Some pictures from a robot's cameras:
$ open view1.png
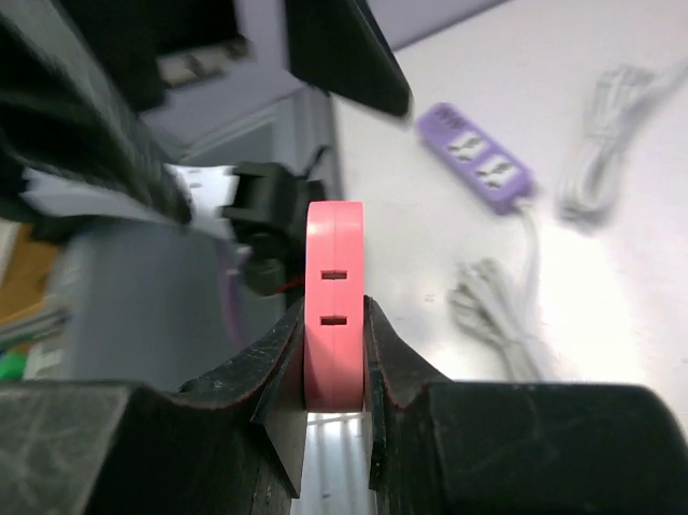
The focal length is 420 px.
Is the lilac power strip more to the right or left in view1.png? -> Right.
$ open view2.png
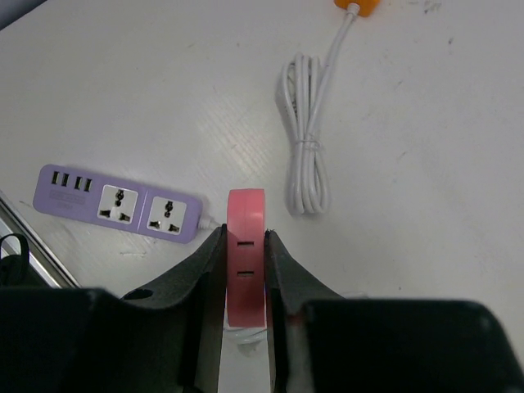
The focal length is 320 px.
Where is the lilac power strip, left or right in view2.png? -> Left.
